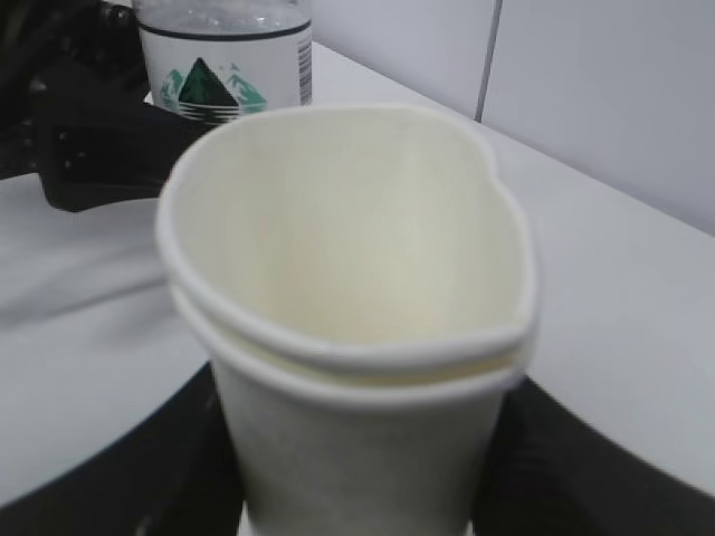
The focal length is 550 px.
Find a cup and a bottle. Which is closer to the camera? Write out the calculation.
Cup: at (346, 248), depth ~ 12.3 cm
Bottle: at (227, 60), depth ~ 19.0 cm
Depths: 12.3 < 19.0
Closer to the camera: cup
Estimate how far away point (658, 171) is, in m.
0.377
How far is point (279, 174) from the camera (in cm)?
11.0
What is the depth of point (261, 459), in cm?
8.4
